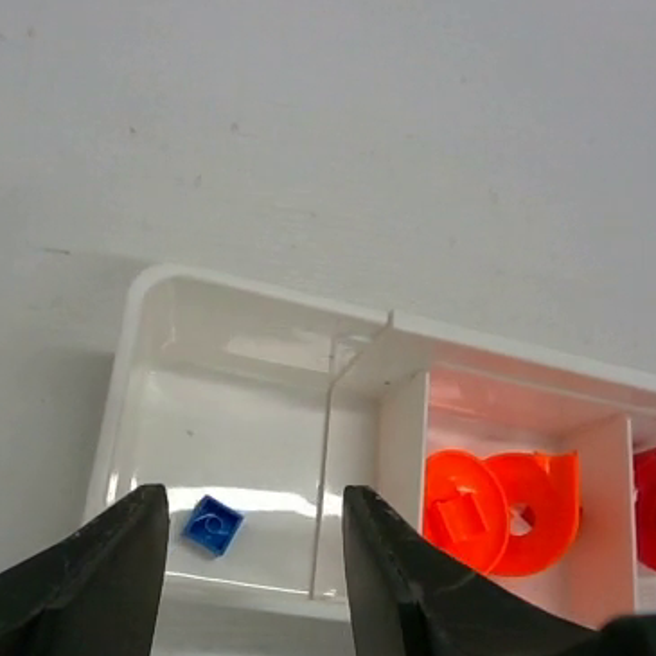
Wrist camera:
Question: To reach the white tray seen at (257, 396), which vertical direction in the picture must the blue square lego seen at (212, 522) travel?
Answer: Up

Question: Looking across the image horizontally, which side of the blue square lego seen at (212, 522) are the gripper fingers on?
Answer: Right

